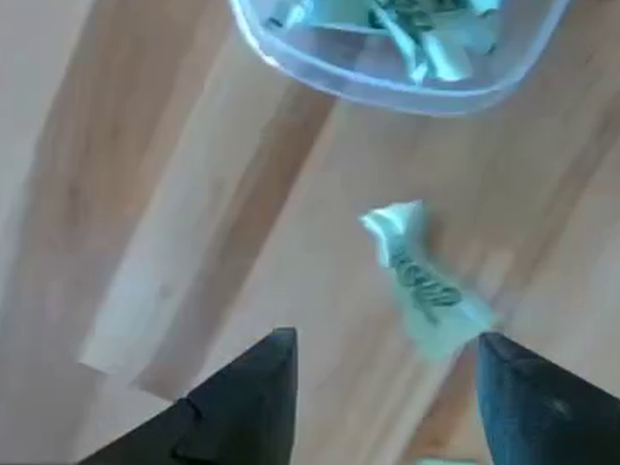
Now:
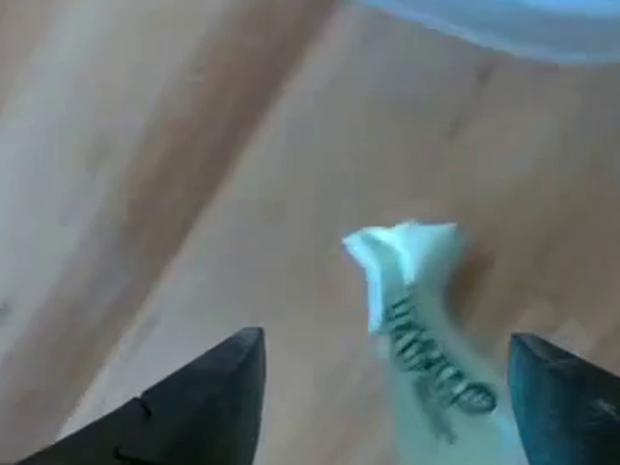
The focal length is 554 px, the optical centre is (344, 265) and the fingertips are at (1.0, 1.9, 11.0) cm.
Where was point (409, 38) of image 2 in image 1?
[376, 114]
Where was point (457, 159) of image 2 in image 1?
[414, 167]
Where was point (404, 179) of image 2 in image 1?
[388, 181]
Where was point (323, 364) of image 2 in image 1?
[359, 289]
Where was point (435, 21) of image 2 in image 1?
[388, 103]
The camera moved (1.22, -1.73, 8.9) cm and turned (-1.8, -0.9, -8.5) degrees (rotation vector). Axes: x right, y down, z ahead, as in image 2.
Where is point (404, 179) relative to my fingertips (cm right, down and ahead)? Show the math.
Match in image 1: (388, 181)
Lens distortion: small
Without the rotation = (388, 181) rotated by (1.8, 0.9, 8.5) degrees = (410, 171)
Disparity in y = 171 - 179 = -8 px, too small to triangulate
Estimated depth ≈ 11.4 cm
Right of the camera = (x - centre x) * depth / focal length = (404 - 344) * 11.4 / 554 = 1.2 cm
Down from the camera = (y - centre y) * depth / focal length = (179 - 265) * 11.4 / 554 = -1.8 cm
Offset = (right, down, depth) - fingertips = (1.2, -1.8, 11.4) - (1.0, 1.9, 11.0) = (0.2, -3.7, 0.4) cm
Is that point where the fingertips would close? no
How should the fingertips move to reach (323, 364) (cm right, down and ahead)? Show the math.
Match in image 1: (359, 289)
Lens distortion: small
Without the rotation = (359, 289) rotated by (1.8, 0.9, 8.5) degrees = (365, 274)
Disparity in y = 274 - 364 = -90 px
Pixels from centre = 274 - 265 = 9 px
Depth = (focal length * move down - pixels from centre * move ahead) / disparity = (554 * (-1.73) - 9 * 8.9) / (-90) = (-958.42 - 80.1) / (-90) = -1038.52 / (-90) = 11.5 cm
Right of the camera = (x - centre x) * depth / focal length = (323 - 344) * 11.5 / 554 = -0.4 cm
Down from the camera = (y - centre y) * depth / focal length = (364 - 265) * 11.5 / 554 = 2.1 cm
Offset = (right, down, depth) - fingertips = (-0.4, 2.1, 11.5) - (1.0, 1.9, 11.0) = (-1.4, 0.2, 0.5) cm
Is that point where the fingertips would close? maybe
